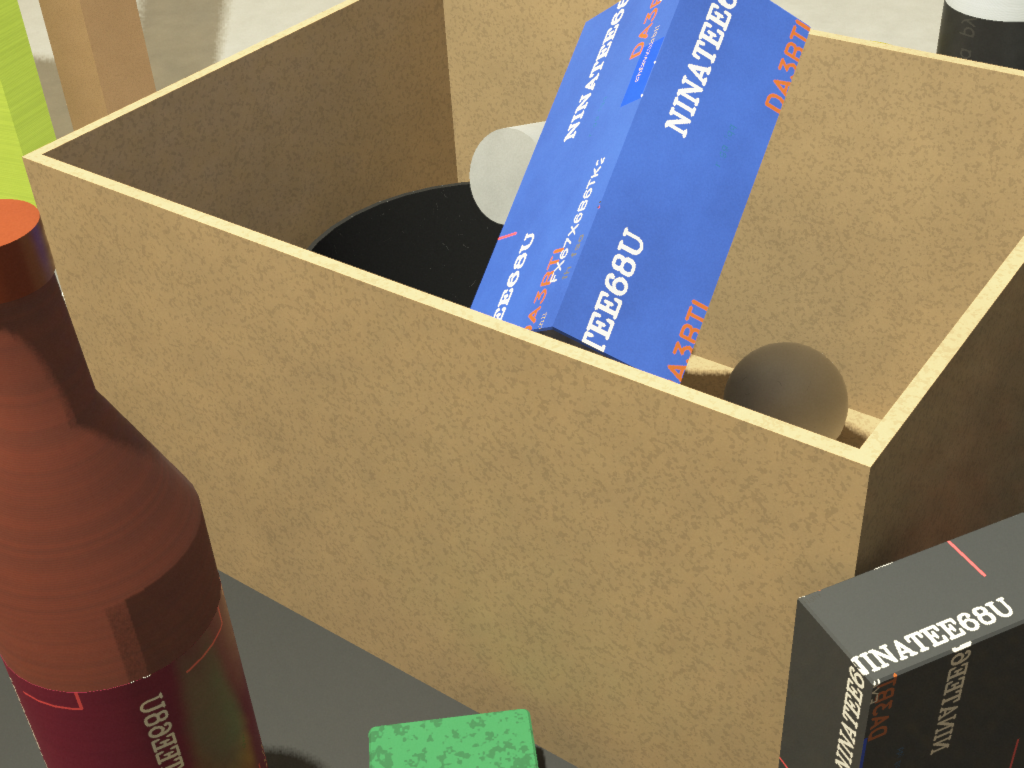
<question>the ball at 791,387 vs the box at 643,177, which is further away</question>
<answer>The ball.</answer>
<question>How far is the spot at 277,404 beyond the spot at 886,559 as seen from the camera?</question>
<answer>12.0 cm.</answer>
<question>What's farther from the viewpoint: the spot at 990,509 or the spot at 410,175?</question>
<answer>The spot at 410,175.</answer>
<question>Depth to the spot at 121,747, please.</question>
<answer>44.0 cm.</answer>
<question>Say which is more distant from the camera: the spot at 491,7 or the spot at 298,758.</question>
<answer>The spot at 491,7.</answer>
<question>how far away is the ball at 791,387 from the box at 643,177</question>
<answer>21.2 cm.</answer>
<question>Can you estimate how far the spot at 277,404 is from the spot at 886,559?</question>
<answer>26.2 cm.</answer>
